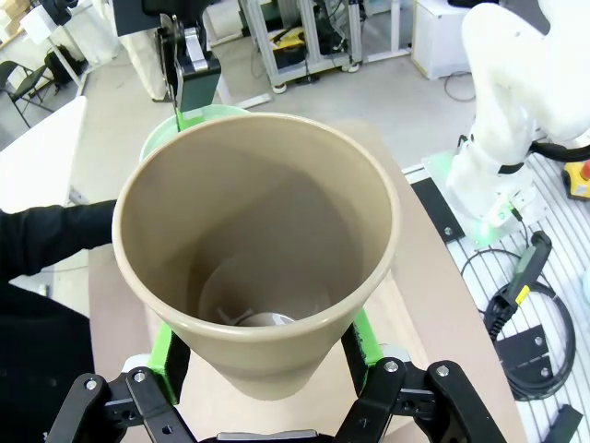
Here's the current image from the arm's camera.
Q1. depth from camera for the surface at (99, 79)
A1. ~272 cm

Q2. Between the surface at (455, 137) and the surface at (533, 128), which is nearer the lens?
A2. the surface at (533, 128)

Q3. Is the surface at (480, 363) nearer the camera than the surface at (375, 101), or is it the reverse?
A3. the surface at (480, 363)

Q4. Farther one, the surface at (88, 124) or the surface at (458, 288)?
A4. the surface at (88, 124)

